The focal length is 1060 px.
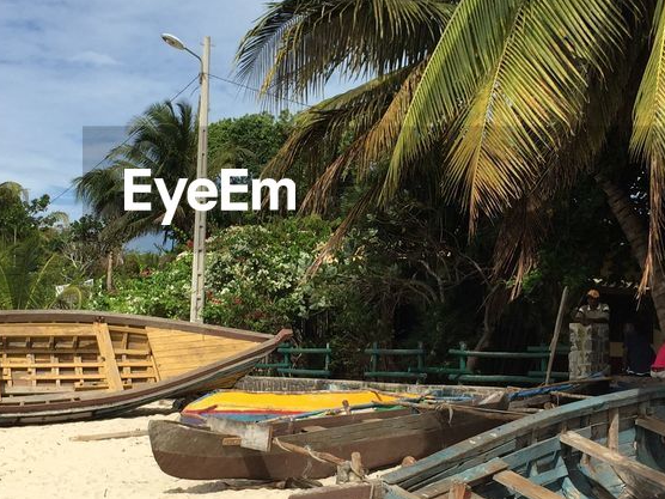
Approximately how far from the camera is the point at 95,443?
43.4 ft

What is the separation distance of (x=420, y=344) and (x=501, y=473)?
10635mm

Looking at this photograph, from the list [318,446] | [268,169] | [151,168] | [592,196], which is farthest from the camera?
[151,168]

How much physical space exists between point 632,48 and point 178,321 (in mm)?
9436

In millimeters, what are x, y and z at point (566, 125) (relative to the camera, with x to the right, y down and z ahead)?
(1660, -887, 7510)

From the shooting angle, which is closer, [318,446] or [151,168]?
[318,446]

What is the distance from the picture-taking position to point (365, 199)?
15698 mm

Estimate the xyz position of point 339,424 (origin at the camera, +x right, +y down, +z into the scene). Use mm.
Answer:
(57, 1550, 9545)

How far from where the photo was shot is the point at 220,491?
386 inches

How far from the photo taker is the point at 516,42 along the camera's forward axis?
7.19 metres

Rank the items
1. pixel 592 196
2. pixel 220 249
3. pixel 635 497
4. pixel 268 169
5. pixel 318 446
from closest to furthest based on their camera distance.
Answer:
pixel 635 497
pixel 318 446
pixel 592 196
pixel 268 169
pixel 220 249

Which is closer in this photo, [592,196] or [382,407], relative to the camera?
[382,407]

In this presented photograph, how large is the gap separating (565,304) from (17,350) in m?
7.96

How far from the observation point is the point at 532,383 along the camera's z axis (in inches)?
616

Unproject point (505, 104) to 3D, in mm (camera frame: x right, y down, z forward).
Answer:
(1143, -961, 6980)

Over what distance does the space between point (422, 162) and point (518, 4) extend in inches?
287

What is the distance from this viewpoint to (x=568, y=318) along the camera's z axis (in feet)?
51.8

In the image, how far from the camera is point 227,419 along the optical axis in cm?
929

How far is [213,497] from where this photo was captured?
9.58 m

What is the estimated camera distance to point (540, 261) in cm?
1487

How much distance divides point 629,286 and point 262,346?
18.1 ft

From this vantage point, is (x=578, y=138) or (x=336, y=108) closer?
(x=578, y=138)

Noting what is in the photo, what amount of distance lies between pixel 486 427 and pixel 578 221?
5.22m
